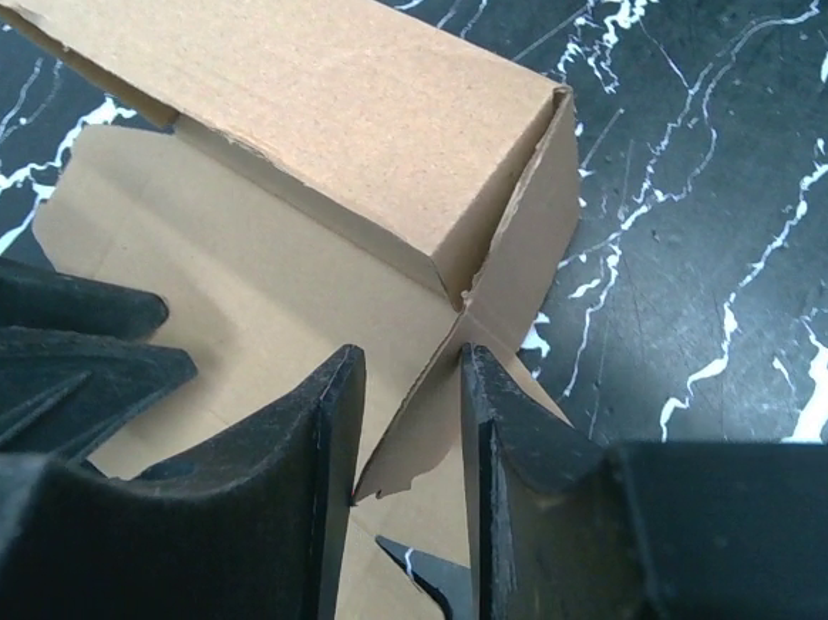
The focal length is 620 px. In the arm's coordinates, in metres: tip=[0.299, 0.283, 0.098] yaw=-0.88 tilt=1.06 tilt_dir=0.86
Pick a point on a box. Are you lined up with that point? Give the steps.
Box: at (400, 196)
Where the gripper would land, going straight down: (480, 368)
Error right in the image ≈ 0.006 m, after correcting for the viewing angle (in raw pixels, the point is left of the landing spot)
Error up in the image ≈ 0.033 m
Image right, in the arm's axes = (cos(yaw), sin(yaw)) = (cos(-0.88), sin(-0.88)) = (0.637, -0.771)
Image up, in the arm's axes = (-sin(yaw), cos(yaw)) = (0.771, 0.637)
Move = error right · image right + error up · image up = 0.006 · (0.637, -0.771) + 0.033 · (0.771, 0.637) = (0.029, 0.016) m
New position = tip + move = (0.299, 0.283) + (0.029, 0.016) = (0.328, 0.299) m
Length of the move = √(0.029² + 0.016²) = 0.033 m
Lined up (within 0.02 m)? 0.033 ≥ 0.02, so no
